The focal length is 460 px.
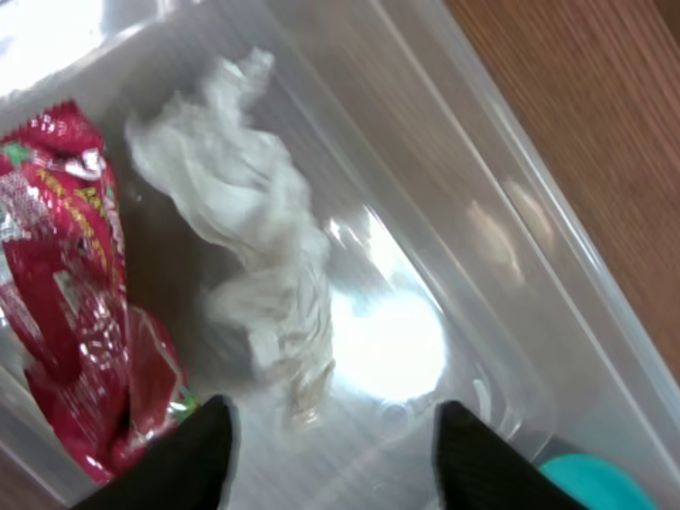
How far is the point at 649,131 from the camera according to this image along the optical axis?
26.4cm

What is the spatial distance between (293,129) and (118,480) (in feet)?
0.565

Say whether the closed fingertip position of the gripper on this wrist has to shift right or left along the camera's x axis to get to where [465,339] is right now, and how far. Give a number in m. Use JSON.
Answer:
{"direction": "right", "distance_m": 0.065}

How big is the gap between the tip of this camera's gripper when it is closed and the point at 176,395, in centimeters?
10.4

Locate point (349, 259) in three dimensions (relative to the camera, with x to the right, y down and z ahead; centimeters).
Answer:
(0.4, 0.2, 21.7)

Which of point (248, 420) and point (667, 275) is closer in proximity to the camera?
point (248, 420)

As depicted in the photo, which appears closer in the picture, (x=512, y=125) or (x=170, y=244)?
(x=170, y=244)

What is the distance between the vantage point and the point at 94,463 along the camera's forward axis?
0.164 m

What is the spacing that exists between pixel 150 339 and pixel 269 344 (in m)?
0.047

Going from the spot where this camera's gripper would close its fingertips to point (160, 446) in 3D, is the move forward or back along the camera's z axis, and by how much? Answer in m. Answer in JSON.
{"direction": "back", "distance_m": 0.025}

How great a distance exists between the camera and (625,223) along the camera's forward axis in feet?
0.855

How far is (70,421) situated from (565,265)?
243 millimetres

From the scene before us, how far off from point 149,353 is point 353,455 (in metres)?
0.108

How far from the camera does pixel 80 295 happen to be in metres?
0.160

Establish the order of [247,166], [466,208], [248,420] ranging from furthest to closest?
[466,208]
[248,420]
[247,166]

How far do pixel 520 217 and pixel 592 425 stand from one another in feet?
0.409

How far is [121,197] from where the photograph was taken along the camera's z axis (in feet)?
0.622

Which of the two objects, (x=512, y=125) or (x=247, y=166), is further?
(x=512, y=125)

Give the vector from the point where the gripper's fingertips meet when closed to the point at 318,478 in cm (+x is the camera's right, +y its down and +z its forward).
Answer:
(-0.9, 7.0, 11.9)

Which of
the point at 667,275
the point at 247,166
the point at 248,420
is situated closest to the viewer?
the point at 247,166

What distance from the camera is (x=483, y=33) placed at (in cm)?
23.6

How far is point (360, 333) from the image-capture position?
8.60 inches

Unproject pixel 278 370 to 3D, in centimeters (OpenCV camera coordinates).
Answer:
(-2.2, 4.1, 16.5)

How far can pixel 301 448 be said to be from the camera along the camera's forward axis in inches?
8.33

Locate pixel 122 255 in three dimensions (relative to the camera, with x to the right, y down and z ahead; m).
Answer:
(-0.077, 0.000, 0.162)

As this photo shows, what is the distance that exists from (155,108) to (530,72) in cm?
18.9

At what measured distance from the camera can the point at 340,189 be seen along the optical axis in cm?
21.5
